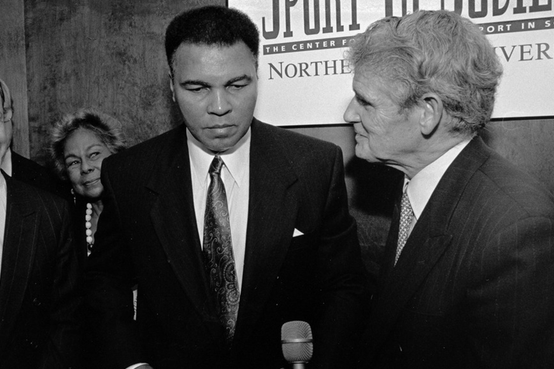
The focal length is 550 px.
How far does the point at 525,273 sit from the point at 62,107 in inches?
107

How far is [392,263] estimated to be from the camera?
1938mm

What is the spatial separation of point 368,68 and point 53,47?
2.20m

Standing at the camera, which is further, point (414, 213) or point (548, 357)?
point (414, 213)

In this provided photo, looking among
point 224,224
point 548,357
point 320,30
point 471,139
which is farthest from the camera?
point 320,30

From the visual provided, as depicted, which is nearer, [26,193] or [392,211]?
[26,193]

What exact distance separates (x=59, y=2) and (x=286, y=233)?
2142 millimetres

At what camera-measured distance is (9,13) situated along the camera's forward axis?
3.16 meters

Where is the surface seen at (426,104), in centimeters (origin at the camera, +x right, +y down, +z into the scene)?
(46, -24, 173)

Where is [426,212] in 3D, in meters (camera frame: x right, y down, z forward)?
(0.46, 0.09, 1.73)

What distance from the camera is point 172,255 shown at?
6.67 feet

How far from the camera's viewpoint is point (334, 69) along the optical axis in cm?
257

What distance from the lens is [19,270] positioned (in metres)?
1.93

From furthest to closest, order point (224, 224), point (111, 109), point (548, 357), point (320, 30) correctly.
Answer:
point (111, 109), point (320, 30), point (224, 224), point (548, 357)

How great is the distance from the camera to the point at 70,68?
3.21 m

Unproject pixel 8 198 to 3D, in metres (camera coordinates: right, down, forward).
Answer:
(-0.99, 0.05, 1.97)

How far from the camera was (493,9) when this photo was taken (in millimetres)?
2256

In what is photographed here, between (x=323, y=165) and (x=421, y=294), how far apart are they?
0.63 m

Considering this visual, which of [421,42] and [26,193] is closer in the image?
[421,42]

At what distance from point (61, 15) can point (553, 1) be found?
2.54m

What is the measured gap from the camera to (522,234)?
144 cm

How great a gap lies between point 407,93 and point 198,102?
2.44 ft

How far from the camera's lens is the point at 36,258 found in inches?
77.4
